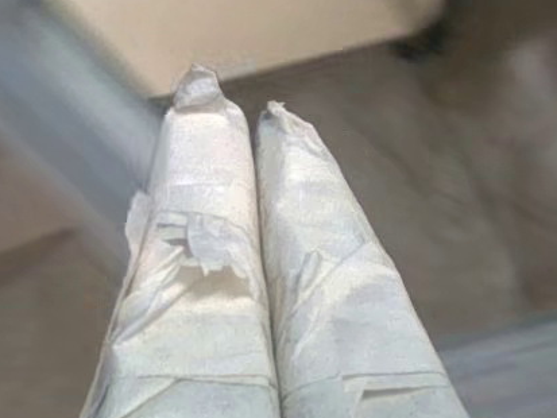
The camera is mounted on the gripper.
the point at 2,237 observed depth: 968 mm
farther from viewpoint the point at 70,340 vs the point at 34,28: the point at 70,340
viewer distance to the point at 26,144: 419 mm
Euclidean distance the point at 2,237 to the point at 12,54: 617 mm
